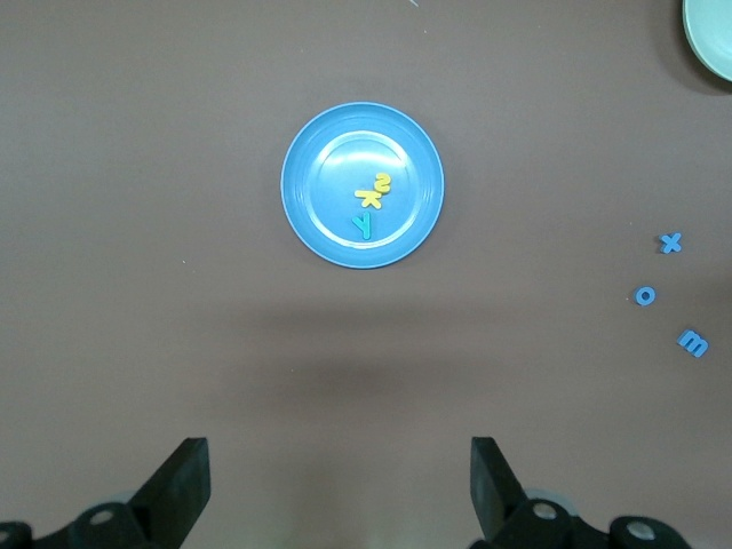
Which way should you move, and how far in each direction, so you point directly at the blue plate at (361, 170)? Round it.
Right 0 inches and up 6 inches.
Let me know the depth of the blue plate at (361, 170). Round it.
22 inches.
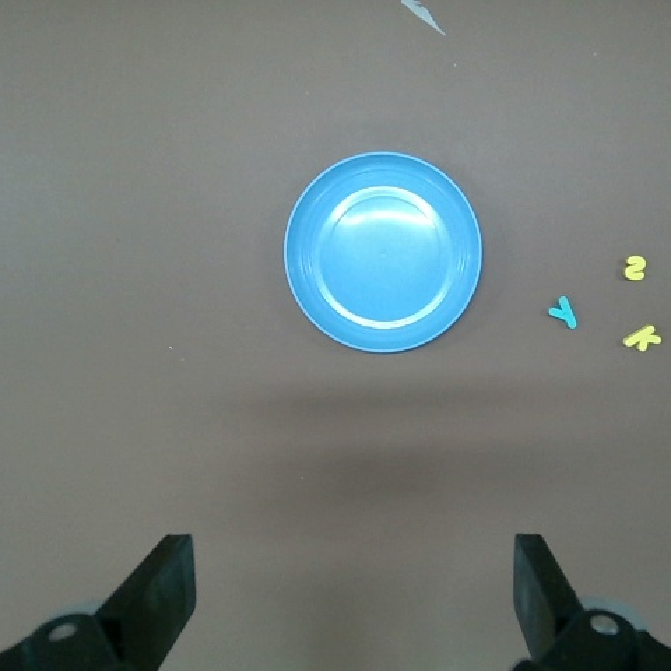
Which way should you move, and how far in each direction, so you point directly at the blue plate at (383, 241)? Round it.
Right 0 inches and up 5 inches.
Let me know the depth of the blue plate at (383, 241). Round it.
22 inches.
